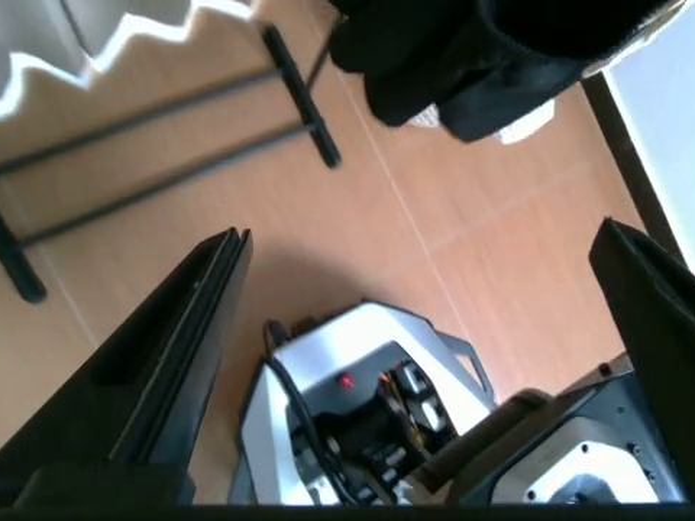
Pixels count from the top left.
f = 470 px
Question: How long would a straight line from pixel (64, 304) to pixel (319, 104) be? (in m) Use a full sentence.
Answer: The segment joining pixel (64, 304) and pixel (319, 104) has a length of 0.8 metres.

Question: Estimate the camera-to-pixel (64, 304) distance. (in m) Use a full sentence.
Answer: The camera sees pixel (64, 304) at a depth of 1.1 metres.

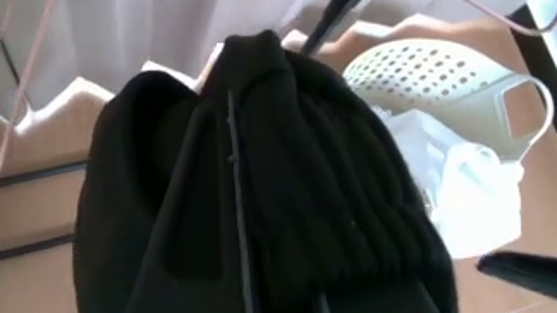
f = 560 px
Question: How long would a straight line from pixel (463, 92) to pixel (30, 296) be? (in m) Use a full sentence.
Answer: The segment joining pixel (463, 92) and pixel (30, 296) has a length of 1.1 metres.

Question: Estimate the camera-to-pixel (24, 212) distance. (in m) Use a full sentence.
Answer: The camera sees pixel (24, 212) at a depth of 1.2 metres.

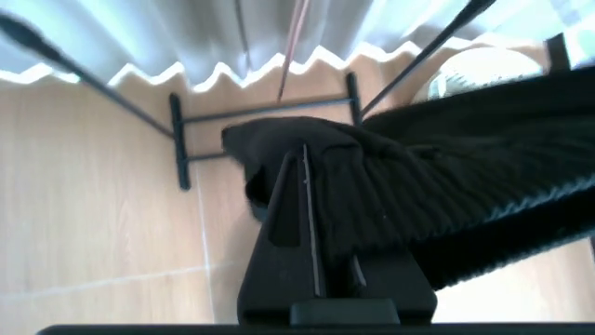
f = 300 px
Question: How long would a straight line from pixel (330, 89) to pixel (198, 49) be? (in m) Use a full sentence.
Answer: The segment joining pixel (330, 89) and pixel (198, 49) has a length of 0.6 metres.

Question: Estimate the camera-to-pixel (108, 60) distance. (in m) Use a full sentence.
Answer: The camera sees pixel (108, 60) at a depth of 1.1 metres.

